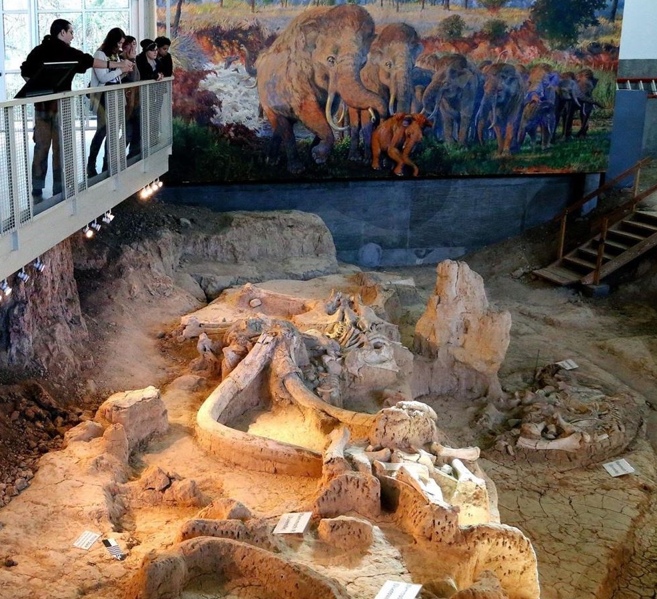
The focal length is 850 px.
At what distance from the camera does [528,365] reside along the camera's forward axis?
1314 cm

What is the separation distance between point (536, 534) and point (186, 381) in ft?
14.6

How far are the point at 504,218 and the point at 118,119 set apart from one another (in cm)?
1093

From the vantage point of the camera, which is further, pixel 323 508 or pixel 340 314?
pixel 340 314

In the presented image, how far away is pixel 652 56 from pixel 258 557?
1598 centimetres

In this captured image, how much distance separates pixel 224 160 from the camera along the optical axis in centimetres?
1648

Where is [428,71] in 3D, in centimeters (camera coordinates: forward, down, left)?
(1698, -457, -201)

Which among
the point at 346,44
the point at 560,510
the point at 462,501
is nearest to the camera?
the point at 462,501

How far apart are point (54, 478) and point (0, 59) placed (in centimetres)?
750

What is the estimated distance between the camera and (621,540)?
8.89 meters

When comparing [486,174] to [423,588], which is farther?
[486,174]

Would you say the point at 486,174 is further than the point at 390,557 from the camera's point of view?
Yes

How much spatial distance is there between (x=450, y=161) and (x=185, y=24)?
5.96 m

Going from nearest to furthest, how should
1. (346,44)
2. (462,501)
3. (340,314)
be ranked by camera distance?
1. (462,501)
2. (340,314)
3. (346,44)

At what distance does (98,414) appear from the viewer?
8.89 metres

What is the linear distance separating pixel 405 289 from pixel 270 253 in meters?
2.60

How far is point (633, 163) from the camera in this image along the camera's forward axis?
19.0 m

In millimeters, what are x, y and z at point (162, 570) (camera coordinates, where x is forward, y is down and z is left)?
(5904, 1881, 1152)

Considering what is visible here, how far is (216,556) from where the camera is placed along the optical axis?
6304 mm

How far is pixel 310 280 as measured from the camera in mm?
14443

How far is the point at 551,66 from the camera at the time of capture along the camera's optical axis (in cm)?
1752

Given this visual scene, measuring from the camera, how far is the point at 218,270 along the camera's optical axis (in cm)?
1469

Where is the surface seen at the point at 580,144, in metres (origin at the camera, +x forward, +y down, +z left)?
(18.16, -3.32, -5.40)
